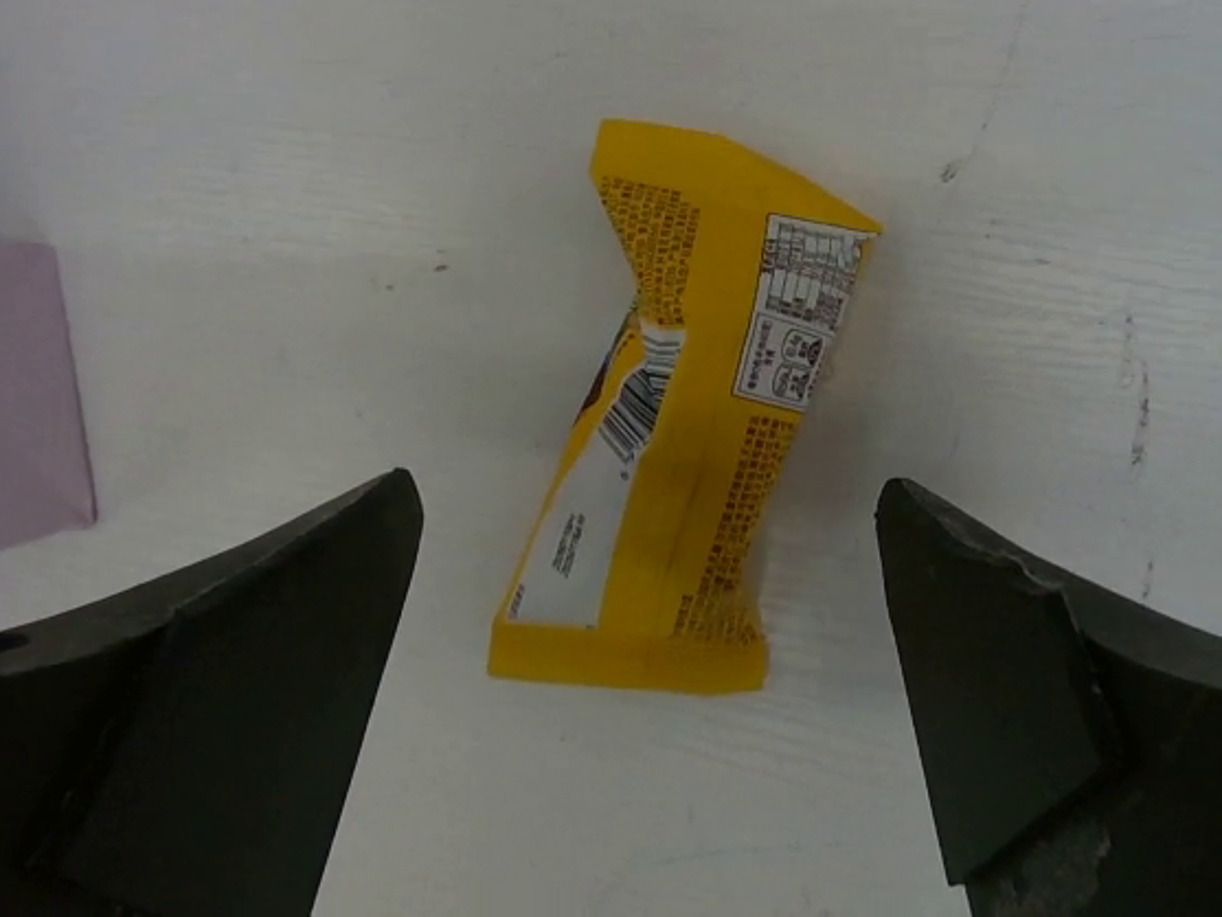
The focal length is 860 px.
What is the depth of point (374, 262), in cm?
22.0
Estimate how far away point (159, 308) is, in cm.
23.6
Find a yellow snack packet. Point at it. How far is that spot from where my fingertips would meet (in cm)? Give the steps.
Where the fingertips would meet: pixel (646, 499), depth: about 14.9 cm
Yellow snack packet: pixel (630, 593), depth: about 18.6 cm
Forward = object depth - fingertip depth = 18.6 - 14.9 = 3.7 cm
Right of the fingertips: about -0.5 cm
Down from the fingertips: about 2.4 cm
Distance = sqrt(forward^2 + right^2 + down^2) = sqrt(3.7^2 + (-0.5)^2 + 2.4^2) = 4.4 cm
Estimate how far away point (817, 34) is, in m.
0.19
